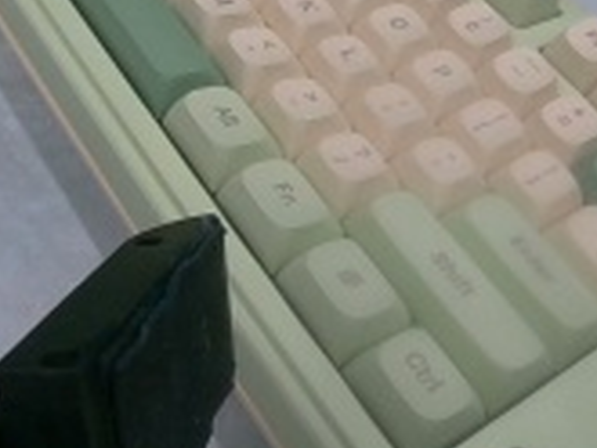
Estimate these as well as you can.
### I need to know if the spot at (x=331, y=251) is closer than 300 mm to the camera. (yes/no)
yes

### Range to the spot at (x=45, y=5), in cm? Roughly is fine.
It's about 20 cm away.

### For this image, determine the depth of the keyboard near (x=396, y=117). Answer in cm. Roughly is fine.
Depth: 18 cm.

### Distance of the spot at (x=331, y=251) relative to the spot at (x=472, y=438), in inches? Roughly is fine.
2 in or so.

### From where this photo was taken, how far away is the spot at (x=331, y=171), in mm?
Maybe 168 mm.

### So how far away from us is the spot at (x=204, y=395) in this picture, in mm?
Around 92 mm.

